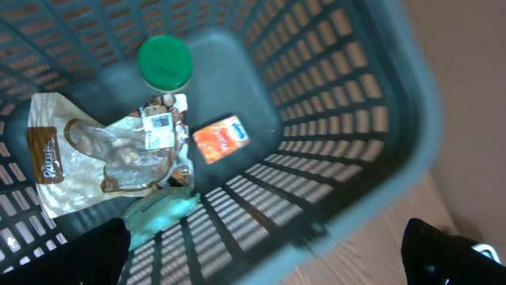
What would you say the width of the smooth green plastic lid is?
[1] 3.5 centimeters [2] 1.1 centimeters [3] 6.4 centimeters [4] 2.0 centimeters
[3]
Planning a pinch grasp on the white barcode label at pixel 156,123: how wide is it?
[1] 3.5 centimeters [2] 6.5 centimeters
[1]
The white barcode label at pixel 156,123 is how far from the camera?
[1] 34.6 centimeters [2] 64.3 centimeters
[1]
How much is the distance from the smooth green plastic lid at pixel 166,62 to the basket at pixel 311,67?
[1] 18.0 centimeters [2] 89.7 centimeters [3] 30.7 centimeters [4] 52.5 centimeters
[1]
